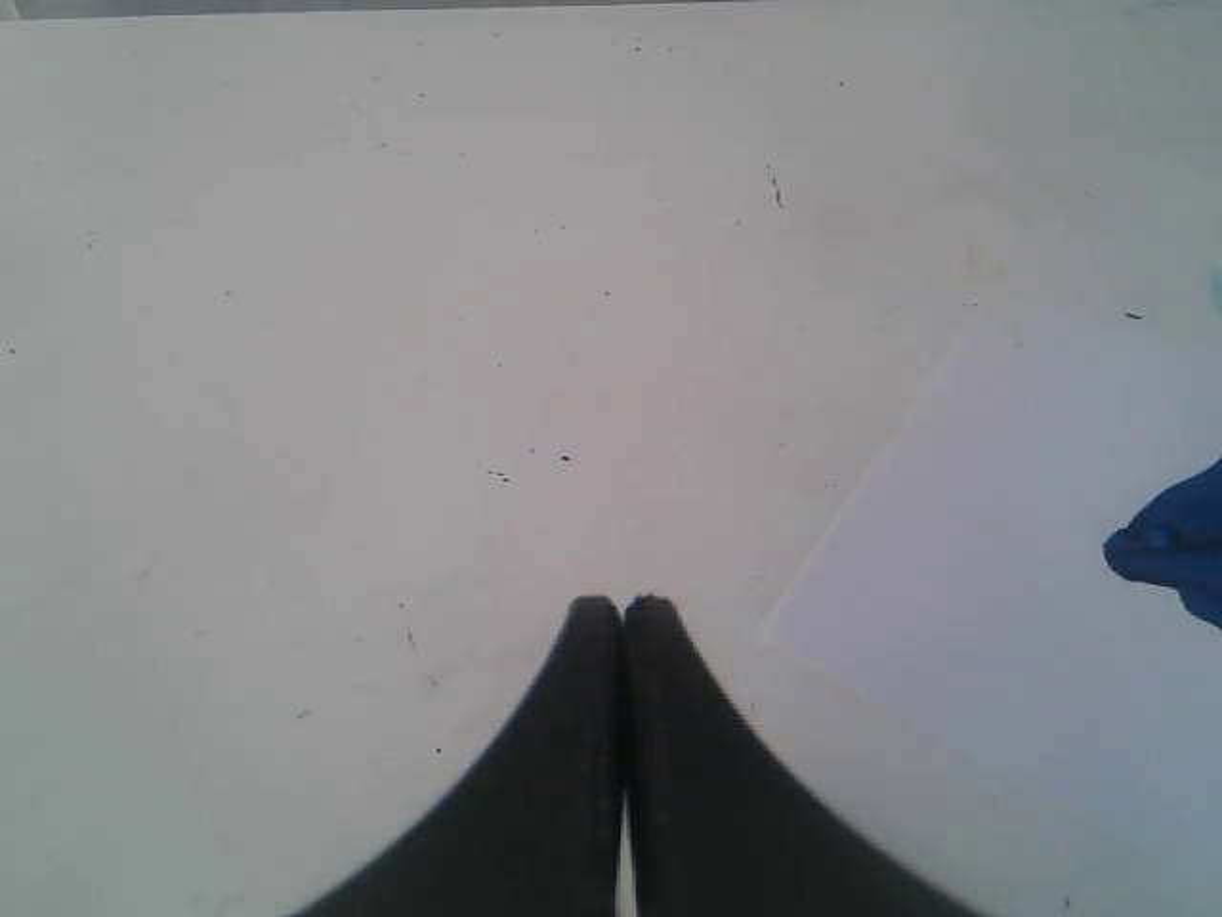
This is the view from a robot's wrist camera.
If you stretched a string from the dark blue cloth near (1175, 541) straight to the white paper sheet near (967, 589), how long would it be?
Estimated: 72 millimeters.
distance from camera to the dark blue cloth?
Approximately 300 millimeters.
